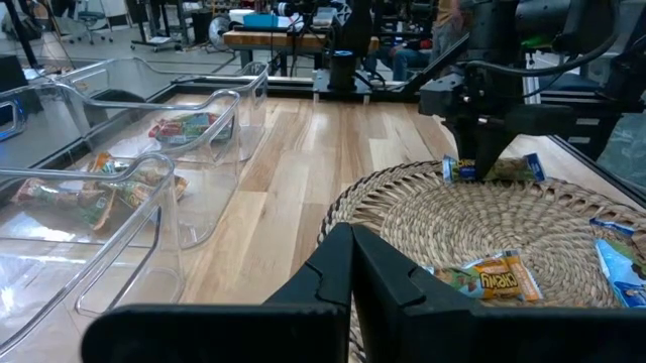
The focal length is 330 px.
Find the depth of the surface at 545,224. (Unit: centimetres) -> 34 centimetres.
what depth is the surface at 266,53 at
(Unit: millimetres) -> 1649 millimetres.
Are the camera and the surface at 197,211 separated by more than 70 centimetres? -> No.
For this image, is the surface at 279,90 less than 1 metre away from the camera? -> Yes.
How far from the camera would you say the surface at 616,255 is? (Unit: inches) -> 11 inches.
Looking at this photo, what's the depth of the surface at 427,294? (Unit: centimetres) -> 6 centimetres.
